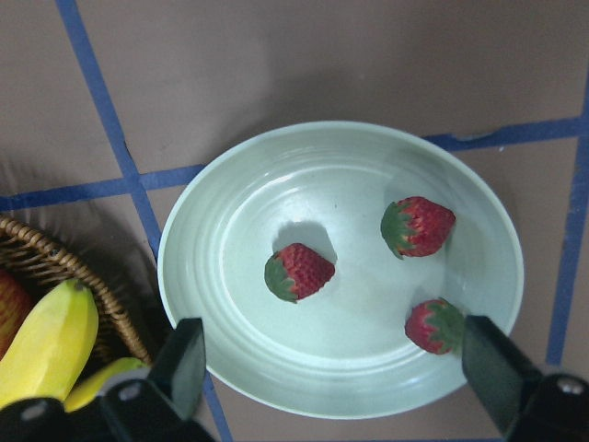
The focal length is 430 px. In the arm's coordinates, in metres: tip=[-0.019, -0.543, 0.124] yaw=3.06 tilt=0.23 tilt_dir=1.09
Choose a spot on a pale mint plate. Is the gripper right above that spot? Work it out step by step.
Pale mint plate: at (332, 354)
Where the gripper would land: (339, 226)
Gap right in the image: about -0.003 m
Gap up in the image: about -0.094 m
Image right, in the arm's axes = (cos(yaw), sin(yaw)) = (cos(3.06), sin(3.06)) = (-0.997, 0.082)
Image up, in the arm's axes = (-sin(yaw), cos(yaw)) = (-0.082, -0.997)
Move = gap right * image right + gap up * image up = -0.003 * (-0.997, 0.082) + (-0.094) * (-0.082, -0.997) = (0.011, 0.093) m
Target = tip + move = (-0.019, -0.543) + (0.011, 0.093) = (-0.008, -0.450) m
Distance to move = sqrt(0.011^2 + 0.093^2) = 0.094 m
Lined up (within 0.02 m)? 0.094 >= 0.02, so no
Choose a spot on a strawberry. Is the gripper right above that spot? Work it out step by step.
Strawberry: at (297, 271)
Where the gripper would land: (339, 226)
Gap right in the image: about -0.021 m
Gap up in the image: about -0.015 m
Image right, in the arm's axes = (cos(yaw), sin(yaw)) = (cos(3.06), sin(3.06)) = (-0.997, 0.082)
Image up, in the arm's axes = (-sin(yaw), cos(yaw)) = (-0.082, -0.997)
Move = gap right * image right + gap up * image up = -0.021 * (-0.997, 0.082) + (-0.015) * (-0.082, -0.997) = (0.022, 0.013) m
Target = tip + move = (-0.019, -0.543) + (0.022, 0.013) = (0.003, -0.530) m
Distance to move = sqrt(0.022^2 + 0.013^2) = 0.026 m
Lined up (within 0.02 m)? 0.026 >= 0.02, so no
